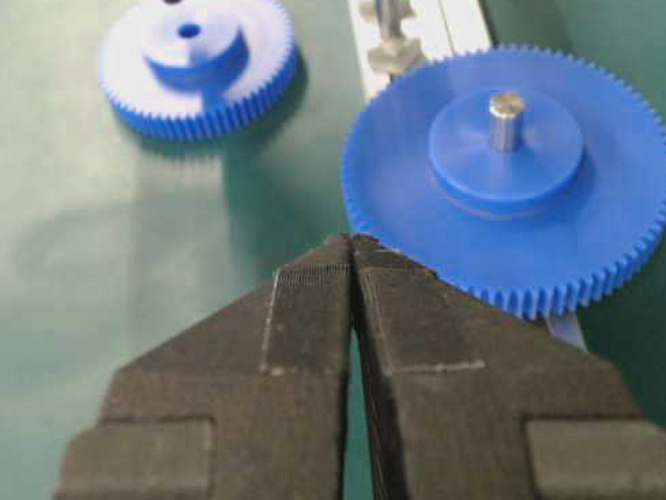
Operator: Taking the point at (271, 353) as the reference, how far behind it is the point at (507, 17) in depth? Use inches.
Robot: 13.7 inches
Operator: How far is the point at (527, 190) from me, looking through this camera? Use inches.
Robot: 11.3 inches
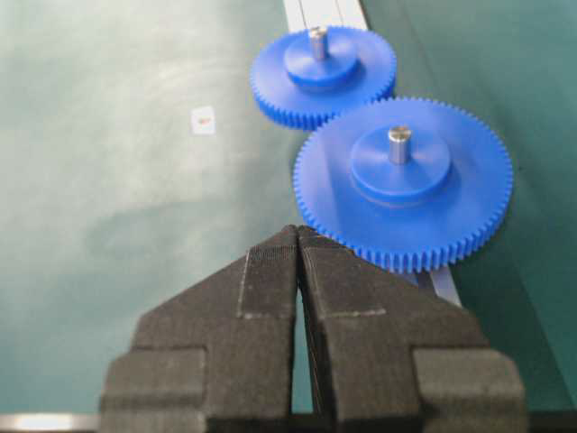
Operator: Taking the point at (508, 195) as the reference, how far behind it is the point at (47, 49) in depth? Use inches.
Robot: 10.9 inches
Operator: How far is the point at (398, 139) from me, looking through this camera? Use inches.
Robot: 12.1 inches
